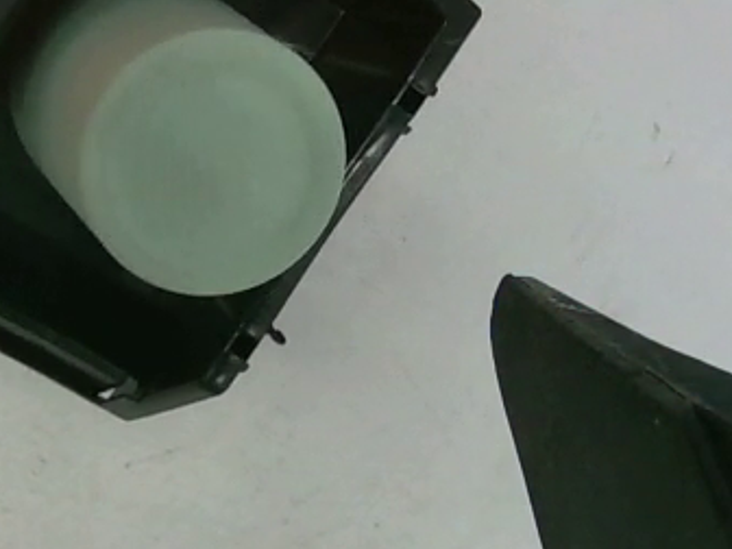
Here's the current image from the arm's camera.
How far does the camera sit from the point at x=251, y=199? 18.8 centimetres
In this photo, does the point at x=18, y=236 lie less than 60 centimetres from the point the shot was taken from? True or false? true
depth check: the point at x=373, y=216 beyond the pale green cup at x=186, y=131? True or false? true
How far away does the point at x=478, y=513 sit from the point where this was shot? 42.2 centimetres
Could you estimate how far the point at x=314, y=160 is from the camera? 19.1 centimetres
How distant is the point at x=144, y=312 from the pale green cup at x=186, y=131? 15.5 centimetres
